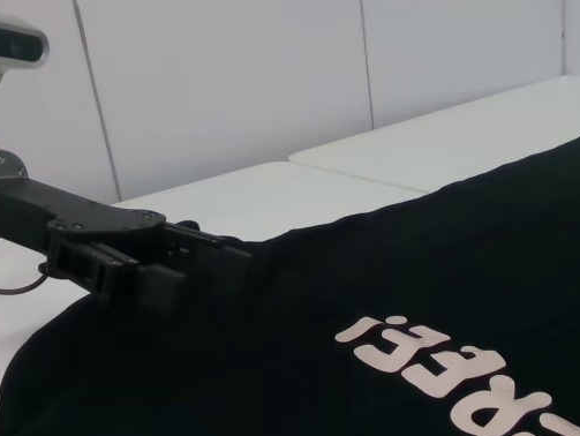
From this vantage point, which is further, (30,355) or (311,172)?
(311,172)

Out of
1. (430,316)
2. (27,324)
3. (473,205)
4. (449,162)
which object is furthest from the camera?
(449,162)

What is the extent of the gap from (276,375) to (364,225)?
247 mm

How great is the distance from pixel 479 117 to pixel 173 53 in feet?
1.469

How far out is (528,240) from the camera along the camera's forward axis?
547mm

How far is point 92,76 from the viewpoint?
0.863 m

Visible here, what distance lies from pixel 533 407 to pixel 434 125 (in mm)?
717

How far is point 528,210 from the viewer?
2.005 ft

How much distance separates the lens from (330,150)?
37.68 inches

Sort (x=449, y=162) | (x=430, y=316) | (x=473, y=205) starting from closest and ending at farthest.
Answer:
(x=430, y=316), (x=473, y=205), (x=449, y=162)

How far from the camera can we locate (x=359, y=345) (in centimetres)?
42.4

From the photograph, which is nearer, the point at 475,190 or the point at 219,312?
the point at 219,312

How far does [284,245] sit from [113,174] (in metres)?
0.386

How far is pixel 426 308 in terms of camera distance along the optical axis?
0.460 metres

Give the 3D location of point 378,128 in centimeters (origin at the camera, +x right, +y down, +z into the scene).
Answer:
(13.4, -13.5, 104.7)

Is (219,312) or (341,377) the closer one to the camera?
(341,377)

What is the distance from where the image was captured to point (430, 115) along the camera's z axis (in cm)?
108.1

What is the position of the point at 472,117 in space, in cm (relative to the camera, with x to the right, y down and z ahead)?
(26.9, -14.9, 102.6)

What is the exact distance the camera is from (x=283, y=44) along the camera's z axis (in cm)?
96.6

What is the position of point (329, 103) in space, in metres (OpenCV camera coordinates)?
(0.058, -0.169, 1.022)

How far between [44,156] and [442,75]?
61.1 centimetres

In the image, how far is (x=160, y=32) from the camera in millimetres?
886

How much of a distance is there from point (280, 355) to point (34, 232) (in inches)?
6.23
